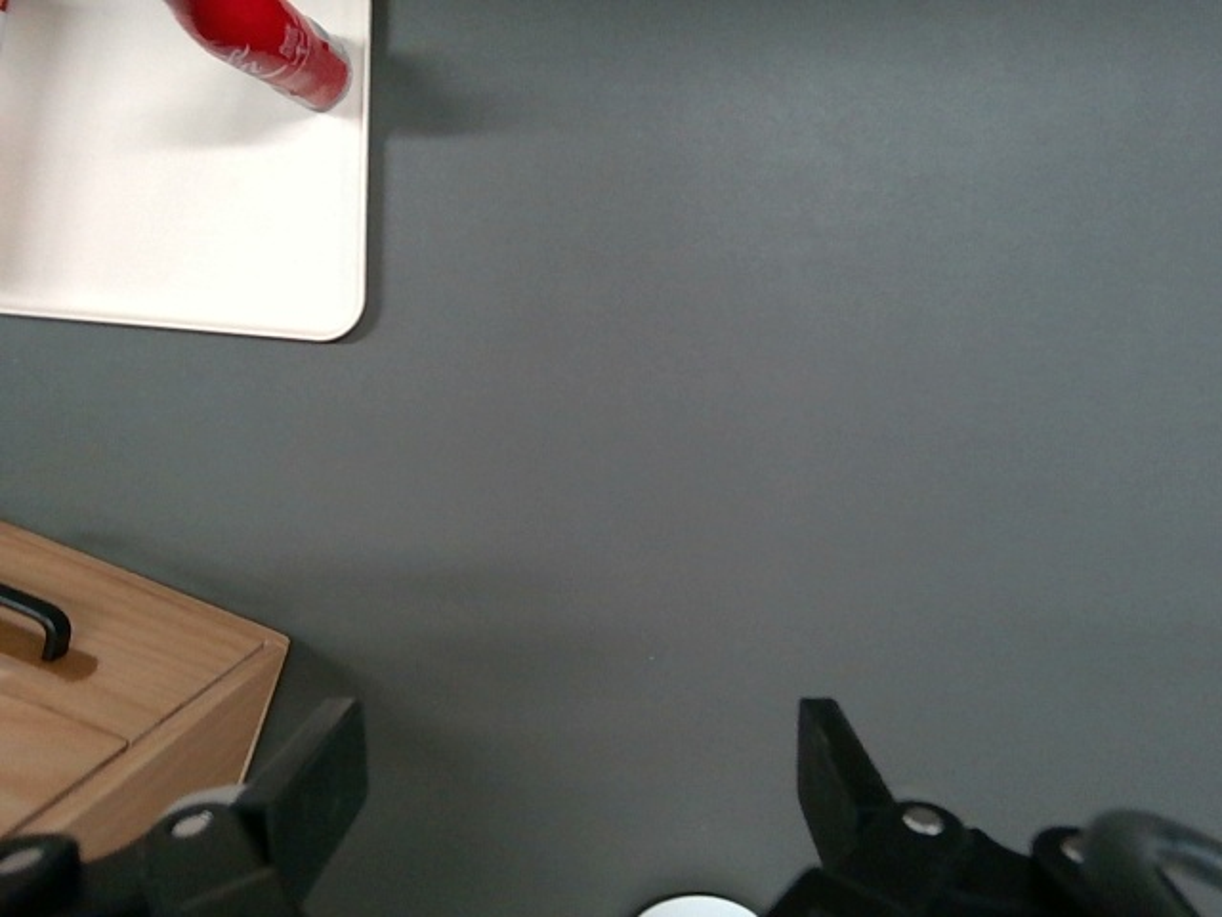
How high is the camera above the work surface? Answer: 54.3 cm
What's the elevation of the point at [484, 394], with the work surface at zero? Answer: 0.0 cm
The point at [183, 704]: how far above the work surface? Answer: 9.8 cm
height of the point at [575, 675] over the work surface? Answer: 0.0 cm
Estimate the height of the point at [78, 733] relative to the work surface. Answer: 14.4 cm
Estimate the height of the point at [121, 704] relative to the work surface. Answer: 11.5 cm
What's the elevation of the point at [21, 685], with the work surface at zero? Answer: 12.4 cm
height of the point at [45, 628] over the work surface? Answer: 9.6 cm
